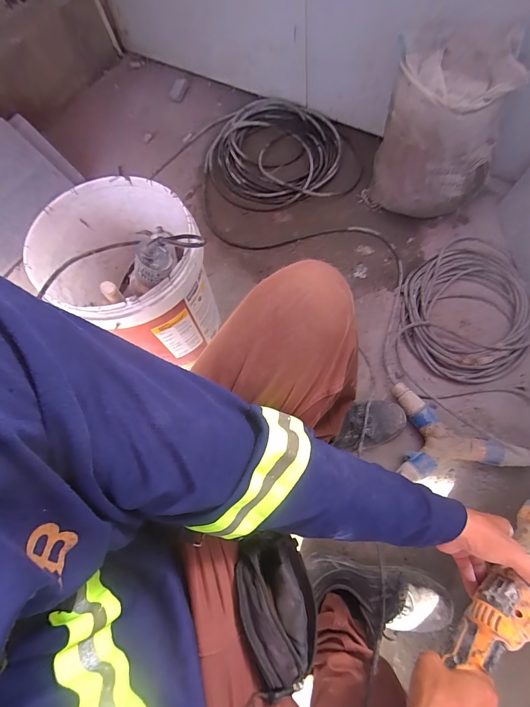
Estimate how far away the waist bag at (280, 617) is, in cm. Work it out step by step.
Edge pixels: (255, 534), (294, 692)
True size ≈ 17.5 cm
Size in pixels = sqrt((294 - 255)^2 + (692 - 534)^2) = 163 px
Focal length ≈ 320 px
Depth = focal length * true size / size in pixels = 320 * 17.5 / 163 = 34.4 cm
